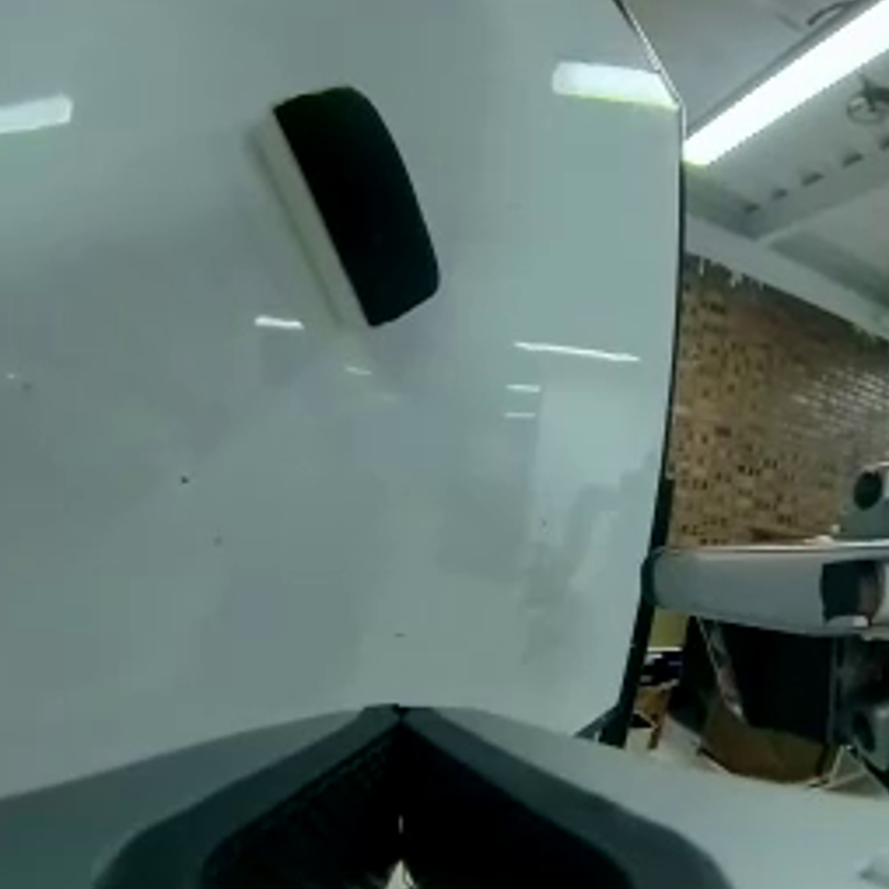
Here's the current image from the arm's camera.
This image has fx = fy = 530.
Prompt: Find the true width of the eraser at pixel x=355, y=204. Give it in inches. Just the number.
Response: 2.5

